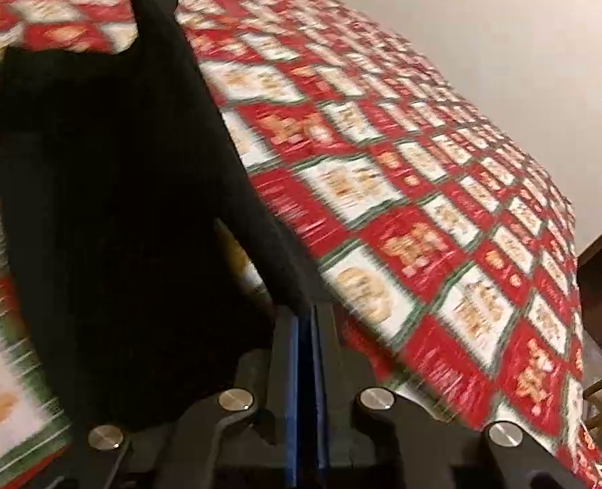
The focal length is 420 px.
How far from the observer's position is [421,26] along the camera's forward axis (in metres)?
1.969

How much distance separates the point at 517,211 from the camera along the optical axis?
0.709 metres

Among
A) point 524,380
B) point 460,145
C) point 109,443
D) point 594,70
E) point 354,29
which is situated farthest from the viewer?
point 594,70

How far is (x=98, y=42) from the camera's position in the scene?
371 millimetres

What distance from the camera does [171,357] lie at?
0.687 ft

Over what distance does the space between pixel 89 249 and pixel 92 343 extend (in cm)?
6.0

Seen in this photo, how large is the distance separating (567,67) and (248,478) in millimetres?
2390

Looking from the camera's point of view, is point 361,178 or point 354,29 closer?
point 361,178

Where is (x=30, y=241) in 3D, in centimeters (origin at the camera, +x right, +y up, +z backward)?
(-15.5, -0.1, -20.5)

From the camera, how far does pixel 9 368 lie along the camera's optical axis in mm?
159

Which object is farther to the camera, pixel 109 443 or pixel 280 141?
pixel 280 141

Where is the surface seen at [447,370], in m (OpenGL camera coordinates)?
(0.116, -0.103, -0.311)

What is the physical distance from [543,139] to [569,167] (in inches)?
8.58

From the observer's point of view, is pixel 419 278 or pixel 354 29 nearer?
pixel 419 278

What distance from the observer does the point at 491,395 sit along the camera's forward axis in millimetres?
319

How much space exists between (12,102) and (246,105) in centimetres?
25.8

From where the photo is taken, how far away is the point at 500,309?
428mm

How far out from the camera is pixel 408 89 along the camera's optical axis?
90.4cm

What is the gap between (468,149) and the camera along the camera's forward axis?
81.0 centimetres

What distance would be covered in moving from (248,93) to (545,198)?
2.546 feet

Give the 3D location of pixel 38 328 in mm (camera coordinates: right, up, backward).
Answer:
(-132, -46, -180)

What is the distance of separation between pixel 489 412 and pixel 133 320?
11.01 inches

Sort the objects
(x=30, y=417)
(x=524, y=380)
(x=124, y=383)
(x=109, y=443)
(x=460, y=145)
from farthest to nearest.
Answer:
(x=460, y=145)
(x=524, y=380)
(x=124, y=383)
(x=30, y=417)
(x=109, y=443)
